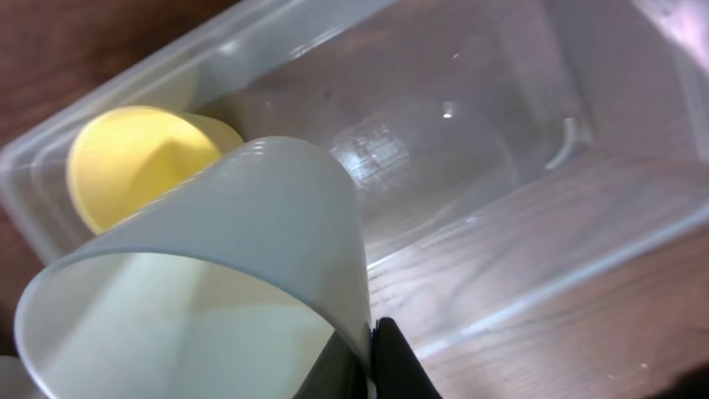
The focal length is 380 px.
(1) Is point [652, 322] in front of point [678, 30], as seen from the camera? Reply YES or NO.
Solution: NO
(2) Tell me the distance between the camera and point [89, 237]. (in cm) Number only.
Solution: 27.4
(3) how far behind point [657, 51], depth-wise, is point [644, 378]? (in cm) Number only.
Solution: 6.9
(4) Quick one: depth of point [477, 136]? (in cm) Number only.
Solution: 26.8
(5) Tell me the distance between the camera and point [694, 25]. (in cm) Number only.
Solution: 25.7
(6) Judging from the image, how far is point [657, 51] from point [678, 30]? (in cm) Number only.
Solution: 1.8
(7) Compute the norm of the vector from point [477, 136] to point [89, 237]. (in cm) Number only.
Solution: 28.4
